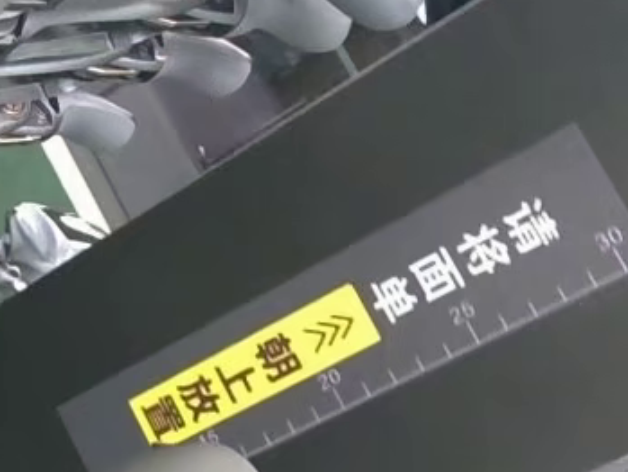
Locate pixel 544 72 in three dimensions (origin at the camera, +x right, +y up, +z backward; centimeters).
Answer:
(7.2, 5.2, -26.7)

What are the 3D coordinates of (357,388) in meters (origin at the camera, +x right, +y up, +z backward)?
(0.014, -0.054, -0.276)

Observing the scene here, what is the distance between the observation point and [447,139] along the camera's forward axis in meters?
0.272

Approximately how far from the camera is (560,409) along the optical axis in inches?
10.38

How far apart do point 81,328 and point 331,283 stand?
10.1 cm

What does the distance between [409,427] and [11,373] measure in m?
0.159

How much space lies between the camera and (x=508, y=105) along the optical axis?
269mm

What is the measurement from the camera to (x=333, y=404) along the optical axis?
0.277 meters

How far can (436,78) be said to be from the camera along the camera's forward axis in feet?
0.895

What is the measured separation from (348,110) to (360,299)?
6.6 centimetres

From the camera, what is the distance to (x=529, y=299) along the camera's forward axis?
0.266m

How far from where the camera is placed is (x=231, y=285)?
0.284 meters

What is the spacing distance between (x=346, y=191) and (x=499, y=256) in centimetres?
5.5

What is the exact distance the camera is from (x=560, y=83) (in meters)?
0.266

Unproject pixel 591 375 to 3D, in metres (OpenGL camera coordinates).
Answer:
(0.087, -0.045, -0.262)

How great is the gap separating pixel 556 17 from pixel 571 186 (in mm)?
55

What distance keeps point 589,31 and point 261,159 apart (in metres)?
0.113

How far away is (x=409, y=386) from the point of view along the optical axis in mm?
272
